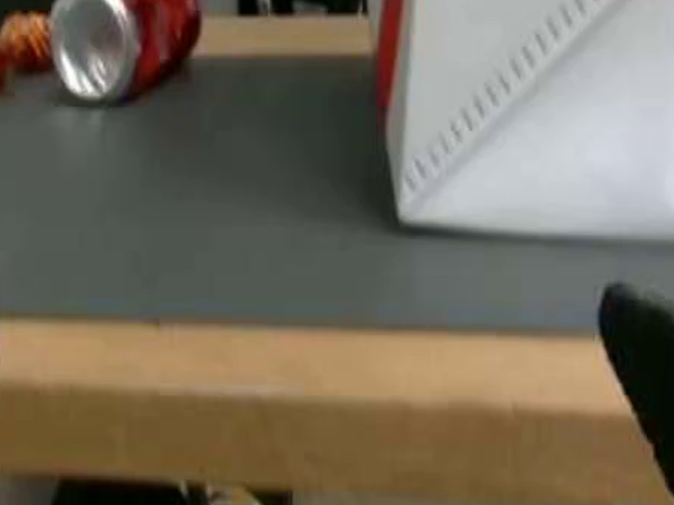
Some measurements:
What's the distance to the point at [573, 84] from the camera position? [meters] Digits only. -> 0.252
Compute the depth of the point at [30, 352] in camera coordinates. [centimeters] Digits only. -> 19.3
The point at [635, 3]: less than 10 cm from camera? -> no
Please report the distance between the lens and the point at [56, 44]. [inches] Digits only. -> 16.7
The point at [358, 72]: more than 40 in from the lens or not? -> no
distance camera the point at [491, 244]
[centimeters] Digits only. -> 26.3
